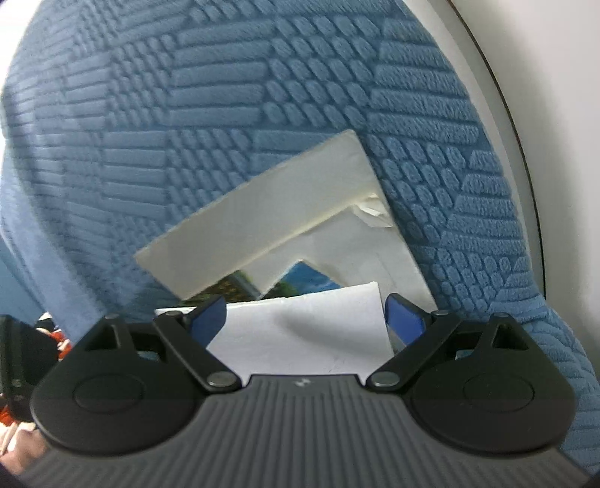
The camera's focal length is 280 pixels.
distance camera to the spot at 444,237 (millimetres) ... 148
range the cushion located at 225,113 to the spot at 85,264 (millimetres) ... 168
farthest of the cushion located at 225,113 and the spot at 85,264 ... spot at 85,264
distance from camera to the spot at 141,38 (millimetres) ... 122
